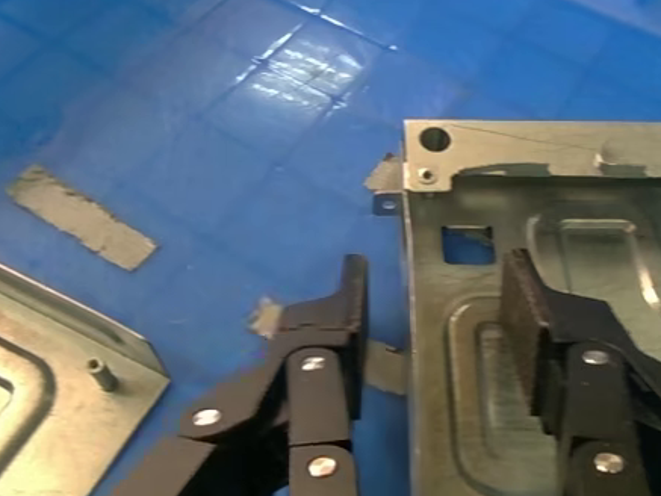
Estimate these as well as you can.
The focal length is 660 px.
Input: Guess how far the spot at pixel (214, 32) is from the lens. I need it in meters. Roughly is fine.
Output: 0.28 m
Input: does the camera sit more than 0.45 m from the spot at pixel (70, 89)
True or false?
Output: false
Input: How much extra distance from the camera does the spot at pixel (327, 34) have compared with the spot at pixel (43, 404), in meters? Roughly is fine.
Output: 0.09 m
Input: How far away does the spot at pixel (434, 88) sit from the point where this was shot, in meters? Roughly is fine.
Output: 0.26 m
